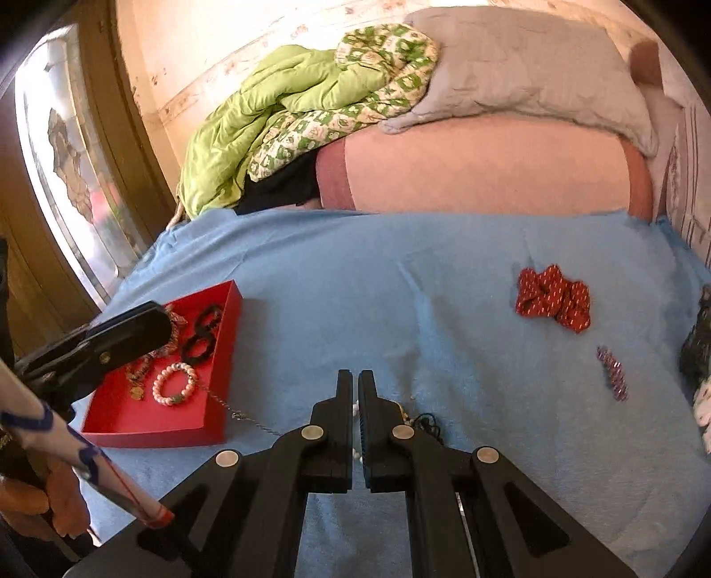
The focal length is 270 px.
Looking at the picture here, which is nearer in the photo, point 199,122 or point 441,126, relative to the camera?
point 441,126

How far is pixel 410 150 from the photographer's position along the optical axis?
0.467 m

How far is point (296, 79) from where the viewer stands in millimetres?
467

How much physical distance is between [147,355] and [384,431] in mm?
396

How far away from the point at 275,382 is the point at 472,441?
0.634 ft

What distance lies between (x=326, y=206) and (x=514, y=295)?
0.481 meters

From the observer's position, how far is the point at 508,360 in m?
0.219

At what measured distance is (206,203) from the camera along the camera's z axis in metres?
0.651

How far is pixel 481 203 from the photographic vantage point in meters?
0.459

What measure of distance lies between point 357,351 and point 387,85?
1.674 feet

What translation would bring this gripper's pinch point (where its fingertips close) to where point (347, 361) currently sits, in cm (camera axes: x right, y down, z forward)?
(-0.4, 1.8, 13.7)

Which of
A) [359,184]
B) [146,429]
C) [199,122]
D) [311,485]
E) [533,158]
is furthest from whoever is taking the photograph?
[199,122]

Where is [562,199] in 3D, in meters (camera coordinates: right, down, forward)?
(0.416, -0.211, 0.384)

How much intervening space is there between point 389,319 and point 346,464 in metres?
0.234

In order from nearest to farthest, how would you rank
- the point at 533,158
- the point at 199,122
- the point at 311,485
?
the point at 311,485 → the point at 533,158 → the point at 199,122

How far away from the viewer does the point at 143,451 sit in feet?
0.699

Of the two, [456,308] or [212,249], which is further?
[212,249]

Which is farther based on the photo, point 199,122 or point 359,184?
point 199,122

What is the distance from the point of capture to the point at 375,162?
503 millimetres

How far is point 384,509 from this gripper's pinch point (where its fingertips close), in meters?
0.111

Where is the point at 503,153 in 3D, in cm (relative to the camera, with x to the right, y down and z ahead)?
(29.1, -29.1, 39.8)

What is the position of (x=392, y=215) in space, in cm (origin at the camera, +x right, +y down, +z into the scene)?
(8.2, -17.7, 50.7)

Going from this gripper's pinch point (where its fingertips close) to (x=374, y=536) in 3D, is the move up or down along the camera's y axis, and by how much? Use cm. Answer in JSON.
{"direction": "down", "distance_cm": 12.0}

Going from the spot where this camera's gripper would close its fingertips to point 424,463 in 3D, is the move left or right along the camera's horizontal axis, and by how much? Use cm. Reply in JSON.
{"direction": "right", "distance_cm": 1.9}

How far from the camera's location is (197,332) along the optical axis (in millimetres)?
344

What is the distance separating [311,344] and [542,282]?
0.865 ft

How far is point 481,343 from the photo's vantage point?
241 mm
